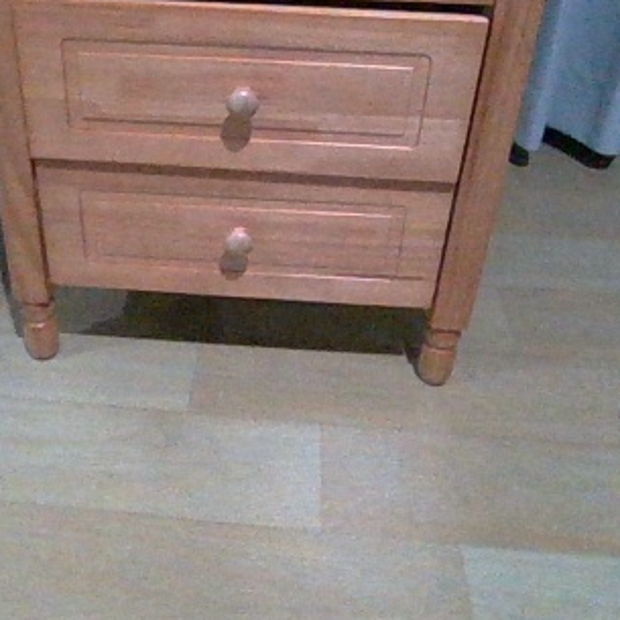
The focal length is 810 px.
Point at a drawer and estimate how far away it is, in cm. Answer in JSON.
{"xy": [362, 94], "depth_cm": 63.0}
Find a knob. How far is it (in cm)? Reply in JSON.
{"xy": [240, 104], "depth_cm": 63.7}
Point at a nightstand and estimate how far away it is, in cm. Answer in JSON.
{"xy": [255, 43], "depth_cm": 61.8}
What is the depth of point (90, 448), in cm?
75.2
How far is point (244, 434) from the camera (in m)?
0.771
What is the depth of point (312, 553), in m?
0.657
